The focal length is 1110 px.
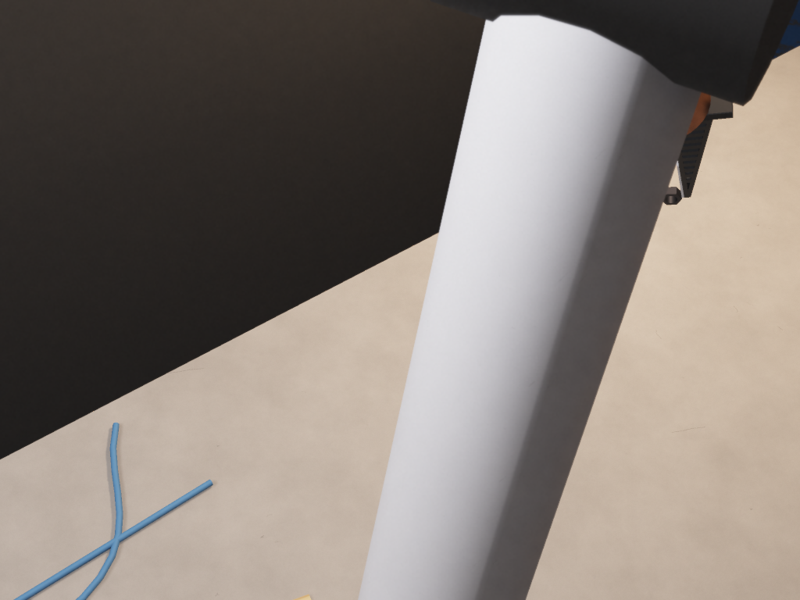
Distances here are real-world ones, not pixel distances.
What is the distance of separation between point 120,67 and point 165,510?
17.63 inches

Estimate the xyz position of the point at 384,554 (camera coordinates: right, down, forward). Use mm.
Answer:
(-7, 119, 518)

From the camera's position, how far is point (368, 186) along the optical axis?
1.451 meters

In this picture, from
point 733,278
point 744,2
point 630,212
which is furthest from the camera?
point 733,278

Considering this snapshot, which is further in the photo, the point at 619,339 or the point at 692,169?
the point at 619,339

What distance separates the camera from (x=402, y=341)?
3.375 feet

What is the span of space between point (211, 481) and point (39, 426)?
0.494 metres

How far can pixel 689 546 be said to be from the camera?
894 millimetres

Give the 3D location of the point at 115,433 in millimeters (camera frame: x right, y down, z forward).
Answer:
(-238, 111, 928)

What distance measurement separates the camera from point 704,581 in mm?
872

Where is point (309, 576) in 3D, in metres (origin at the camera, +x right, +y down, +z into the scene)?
(-0.069, 0.212, 0.853)

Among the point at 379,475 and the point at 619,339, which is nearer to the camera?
the point at 379,475

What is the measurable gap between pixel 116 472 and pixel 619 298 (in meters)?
0.588

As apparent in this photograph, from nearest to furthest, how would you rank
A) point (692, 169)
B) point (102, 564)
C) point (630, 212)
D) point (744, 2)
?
point (744, 2)
point (630, 212)
point (692, 169)
point (102, 564)

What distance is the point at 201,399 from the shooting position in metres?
0.966

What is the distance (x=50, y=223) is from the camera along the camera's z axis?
1138mm

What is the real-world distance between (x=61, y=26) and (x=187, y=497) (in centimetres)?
44.5

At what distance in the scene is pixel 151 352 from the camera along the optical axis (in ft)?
4.479

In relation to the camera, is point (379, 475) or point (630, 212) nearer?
point (630, 212)

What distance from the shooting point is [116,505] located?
0.880 metres

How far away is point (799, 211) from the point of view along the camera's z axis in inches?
47.21

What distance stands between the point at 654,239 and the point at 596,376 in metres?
0.733

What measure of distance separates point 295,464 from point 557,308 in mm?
549
